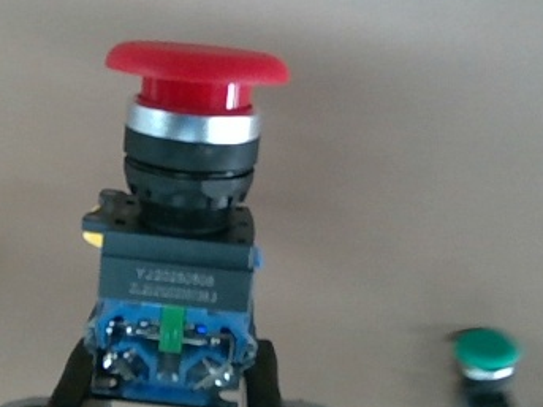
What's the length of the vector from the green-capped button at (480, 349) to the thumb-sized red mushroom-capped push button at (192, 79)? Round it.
Approx. 0.36 m
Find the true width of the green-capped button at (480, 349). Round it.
Approx. 0.04 m
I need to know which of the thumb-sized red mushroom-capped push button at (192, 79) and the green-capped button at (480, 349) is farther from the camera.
The green-capped button
